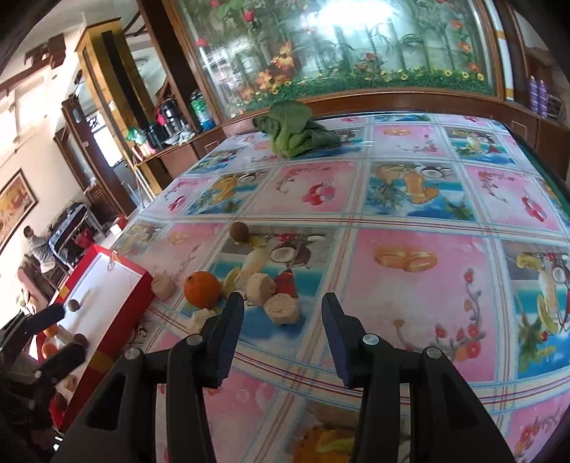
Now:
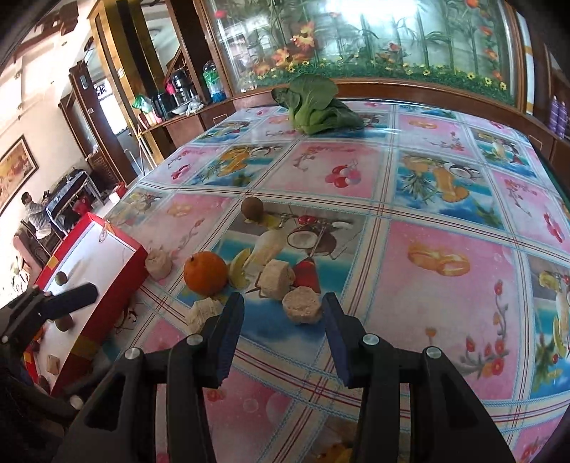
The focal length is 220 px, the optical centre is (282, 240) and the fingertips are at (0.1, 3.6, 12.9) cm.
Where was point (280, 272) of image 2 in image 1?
[260, 282]
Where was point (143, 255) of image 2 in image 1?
[148, 279]
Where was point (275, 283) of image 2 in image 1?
[257, 292]
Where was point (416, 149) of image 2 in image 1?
[389, 157]
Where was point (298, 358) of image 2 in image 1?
[281, 353]
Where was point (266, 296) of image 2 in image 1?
[253, 304]
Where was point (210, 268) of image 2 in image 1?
[206, 284]
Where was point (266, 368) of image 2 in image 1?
[254, 363]
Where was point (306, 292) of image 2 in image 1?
[284, 297]
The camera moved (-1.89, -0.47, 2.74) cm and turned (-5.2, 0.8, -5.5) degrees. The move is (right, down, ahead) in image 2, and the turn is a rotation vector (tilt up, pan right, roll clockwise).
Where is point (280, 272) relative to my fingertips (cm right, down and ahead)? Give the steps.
Same point in image 1: (260, 282)
Lens distortion: small
With the camera's turn undone = (260, 282) rotated by (5.2, -0.8, 5.5) degrees = (254, 259)
Shift in x = 254 - 280 = -26 px
Pixels from centre = 254 - 282 = -28 px
Depth = (focal length * move right - pixels from centre * move ahead) / shift = (220 * (-1.89) - (-28) * 2.74) / (-26) = (-415.8 - (-76.72)) / (-26) = -339.08 / (-26) = 13.0 cm
Right of the camera = (x - centre x) * depth / focal length = (280 - 282) * 13.0 / 220 = -0.1 cm
Down from the camera = (y - centre y) * depth / focal length = (272 - 240) * 13.0 / 220 = 1.9 cm
Offset = (right, down, depth) - fingertips = (-0.1, 1.9, 13.0) - (0.1, 3.6, 12.9) = (-0.2, -1.7, 0.1) cm
Would closing now pinch that exact spot? maybe
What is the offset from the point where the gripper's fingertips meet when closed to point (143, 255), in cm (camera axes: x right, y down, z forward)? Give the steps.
Same point in image 1: (148, 279)
Lens distortion: too large to triangulate
Depth by eye ≈ 17.9 cm
Right of the camera ≈ -13.3 cm
Down from the camera ≈ 1.4 cm
Offset = (right, down, depth) - fingertips = (-13.3, 1.4, 17.9) - (0.1, 3.6, 12.9) = (-13.4, -2.2, 5.0) cm
Would closing now pinch that exact spot? no
